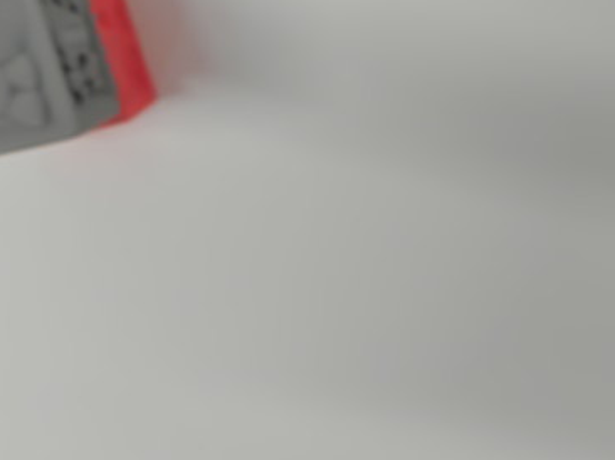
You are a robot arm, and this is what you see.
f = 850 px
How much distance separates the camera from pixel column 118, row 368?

15 in.

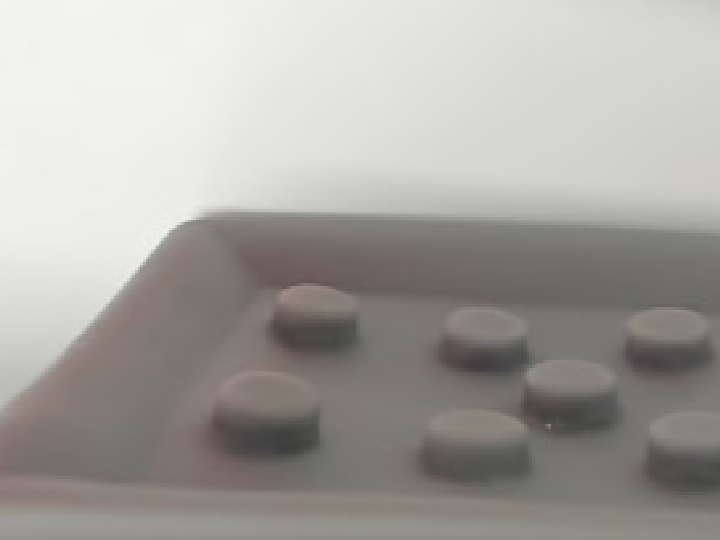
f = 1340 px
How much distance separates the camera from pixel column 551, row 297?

4 in.

